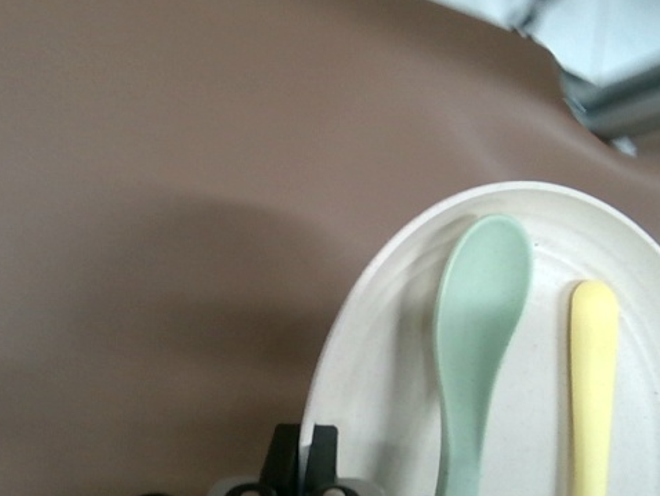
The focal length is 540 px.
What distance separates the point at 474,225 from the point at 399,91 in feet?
0.68

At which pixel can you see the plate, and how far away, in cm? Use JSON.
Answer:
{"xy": [376, 366], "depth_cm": 16.8}

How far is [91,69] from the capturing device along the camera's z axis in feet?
0.93

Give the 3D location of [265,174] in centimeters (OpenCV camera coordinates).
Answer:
(-3.8, -4.3, 31.8)

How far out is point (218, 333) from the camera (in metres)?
0.30

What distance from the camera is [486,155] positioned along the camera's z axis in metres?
0.39

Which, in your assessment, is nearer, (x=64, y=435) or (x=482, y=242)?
(x=482, y=242)

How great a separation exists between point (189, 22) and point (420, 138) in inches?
6.30

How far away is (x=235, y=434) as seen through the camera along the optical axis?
298mm

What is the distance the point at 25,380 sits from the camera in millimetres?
260

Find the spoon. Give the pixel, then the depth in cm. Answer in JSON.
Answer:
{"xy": [479, 325], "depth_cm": 17.5}

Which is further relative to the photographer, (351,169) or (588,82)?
(588,82)

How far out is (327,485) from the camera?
0.12 m

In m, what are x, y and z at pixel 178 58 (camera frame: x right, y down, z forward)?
(-0.084, -0.105, 0.304)

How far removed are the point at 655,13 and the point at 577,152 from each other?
0.18 metres

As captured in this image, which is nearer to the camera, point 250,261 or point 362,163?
point 250,261

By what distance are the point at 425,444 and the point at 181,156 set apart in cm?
20.5

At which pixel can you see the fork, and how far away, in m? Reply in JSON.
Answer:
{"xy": [593, 409], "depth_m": 0.197}

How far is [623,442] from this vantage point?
0.21 metres

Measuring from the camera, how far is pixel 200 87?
307 millimetres
